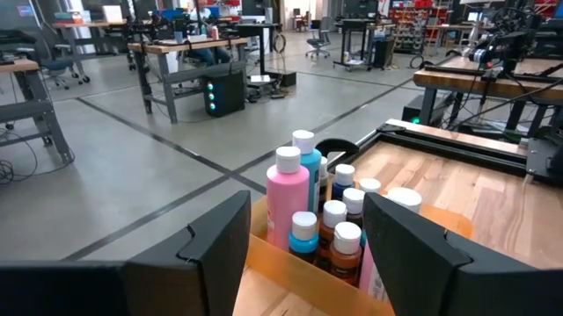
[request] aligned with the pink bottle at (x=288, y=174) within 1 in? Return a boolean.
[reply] False
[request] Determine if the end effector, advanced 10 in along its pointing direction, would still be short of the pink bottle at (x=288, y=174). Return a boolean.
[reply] False
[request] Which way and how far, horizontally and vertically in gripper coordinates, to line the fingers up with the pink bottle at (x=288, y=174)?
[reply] 0.2 in to the left, 2.6 in down
